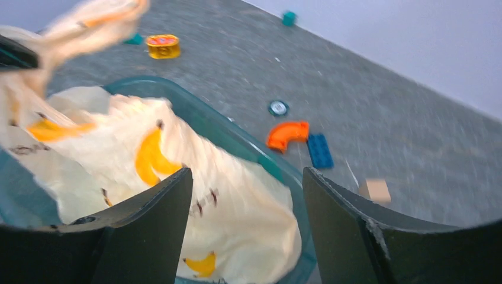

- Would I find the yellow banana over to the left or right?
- left
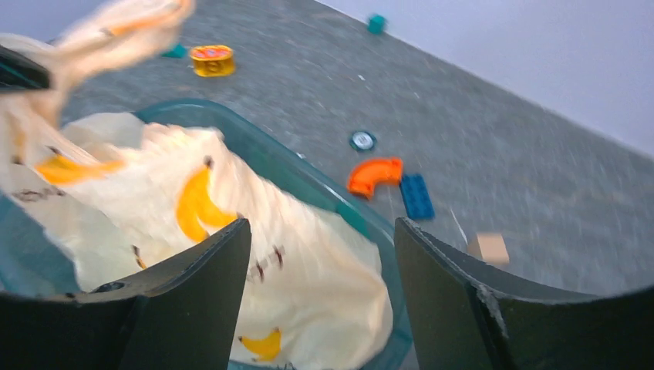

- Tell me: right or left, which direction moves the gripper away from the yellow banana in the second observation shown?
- right
